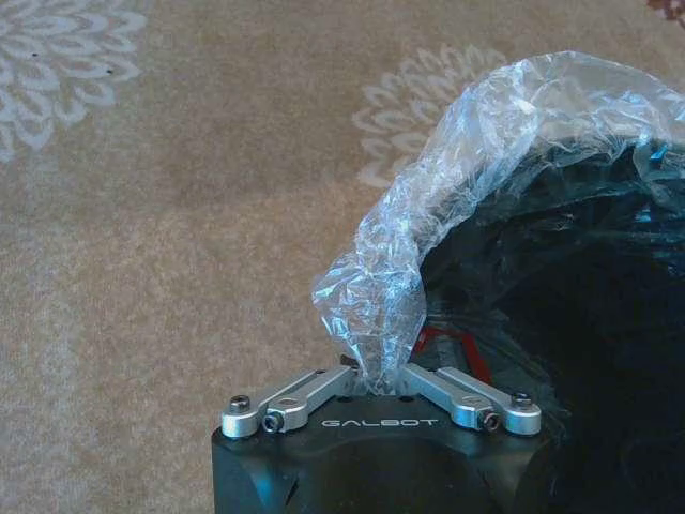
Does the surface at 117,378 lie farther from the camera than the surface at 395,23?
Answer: no
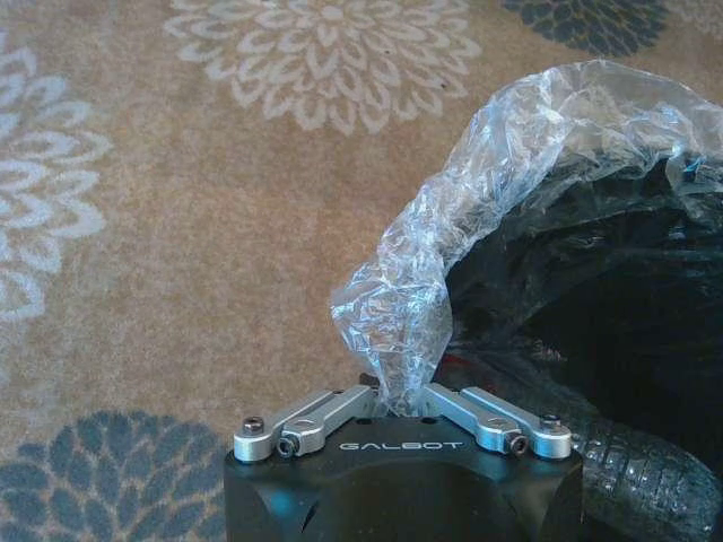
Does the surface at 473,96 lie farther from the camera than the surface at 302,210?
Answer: yes
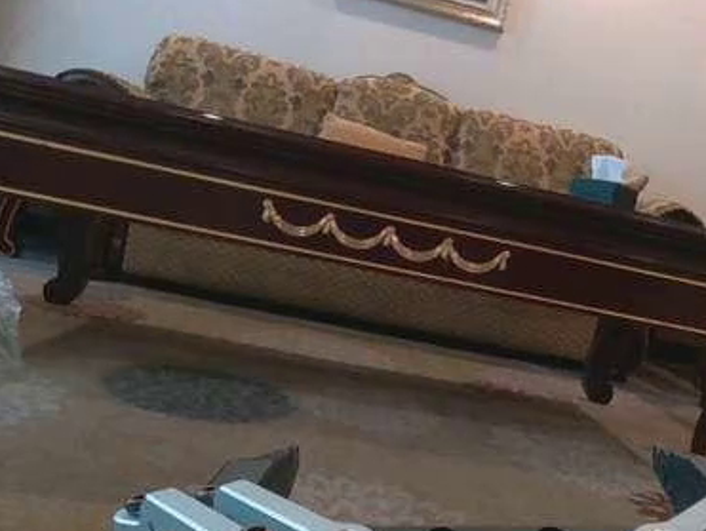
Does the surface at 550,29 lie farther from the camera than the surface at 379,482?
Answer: yes
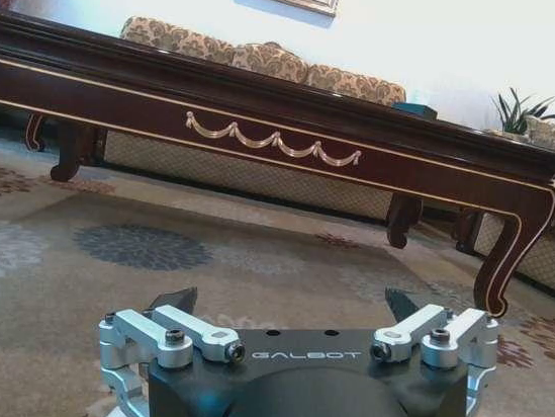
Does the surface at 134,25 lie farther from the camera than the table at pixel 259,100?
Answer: yes
